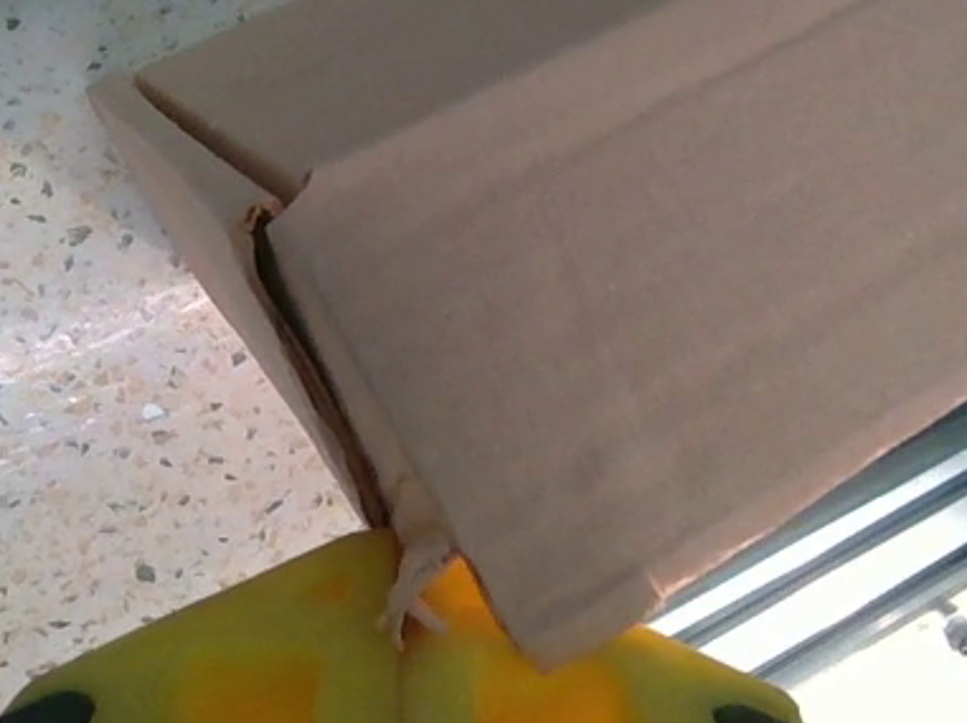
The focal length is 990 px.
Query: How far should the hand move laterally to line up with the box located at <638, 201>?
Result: Right 18 mm
